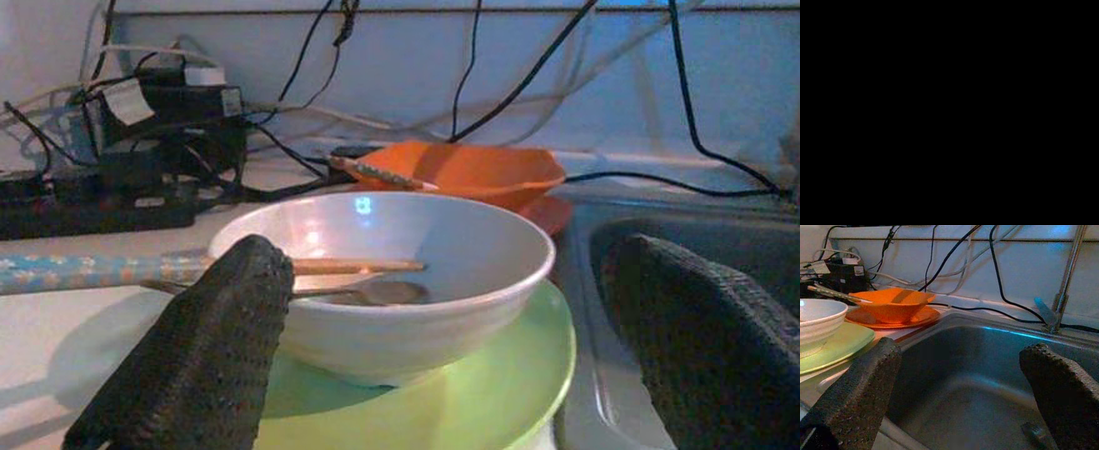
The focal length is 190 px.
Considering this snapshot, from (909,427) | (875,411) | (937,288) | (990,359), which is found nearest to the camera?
(875,411)

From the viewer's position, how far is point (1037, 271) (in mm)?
443

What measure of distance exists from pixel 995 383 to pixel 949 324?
0.646ft

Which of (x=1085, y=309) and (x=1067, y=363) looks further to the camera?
(x=1085, y=309)

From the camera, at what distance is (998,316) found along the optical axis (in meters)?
0.53

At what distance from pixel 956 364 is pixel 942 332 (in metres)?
0.10

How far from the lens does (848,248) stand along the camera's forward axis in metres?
0.78

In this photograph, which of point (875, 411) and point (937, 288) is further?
point (937, 288)

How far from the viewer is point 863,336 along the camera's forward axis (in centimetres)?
33.2

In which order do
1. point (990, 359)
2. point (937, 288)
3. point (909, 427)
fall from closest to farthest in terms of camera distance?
point (909, 427)
point (990, 359)
point (937, 288)

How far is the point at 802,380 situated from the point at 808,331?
6.1 cm

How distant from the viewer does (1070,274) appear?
1.295ft

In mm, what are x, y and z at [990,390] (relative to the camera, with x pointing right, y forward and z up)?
(107, 489, -144)

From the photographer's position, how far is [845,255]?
0.76 m

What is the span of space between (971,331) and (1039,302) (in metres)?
0.17

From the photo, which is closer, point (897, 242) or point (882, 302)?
point (882, 302)

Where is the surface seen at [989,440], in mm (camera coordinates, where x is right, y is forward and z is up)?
(81, 379, -215)

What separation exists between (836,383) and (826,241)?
3.162ft

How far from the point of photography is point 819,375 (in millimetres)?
240

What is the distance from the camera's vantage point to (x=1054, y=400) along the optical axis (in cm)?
7.5

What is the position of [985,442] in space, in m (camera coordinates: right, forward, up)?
(0.073, 0.375, -0.217)

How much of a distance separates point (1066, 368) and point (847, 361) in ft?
0.92

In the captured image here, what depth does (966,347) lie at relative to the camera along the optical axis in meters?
0.48
